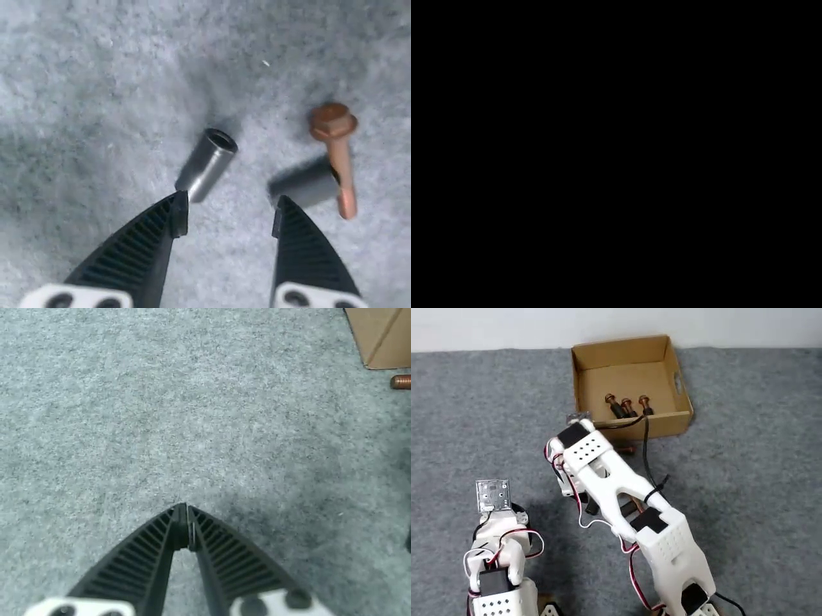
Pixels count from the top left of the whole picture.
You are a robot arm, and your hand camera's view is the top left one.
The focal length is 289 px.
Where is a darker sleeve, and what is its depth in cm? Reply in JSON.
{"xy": [307, 183], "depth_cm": 14.6}
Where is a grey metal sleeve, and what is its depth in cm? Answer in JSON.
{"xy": [206, 164], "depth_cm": 13.4}
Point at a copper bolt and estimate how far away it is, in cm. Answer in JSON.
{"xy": [338, 151], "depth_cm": 13.9}
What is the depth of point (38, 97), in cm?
12.8
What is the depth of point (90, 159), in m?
0.146
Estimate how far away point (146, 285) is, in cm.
8.0
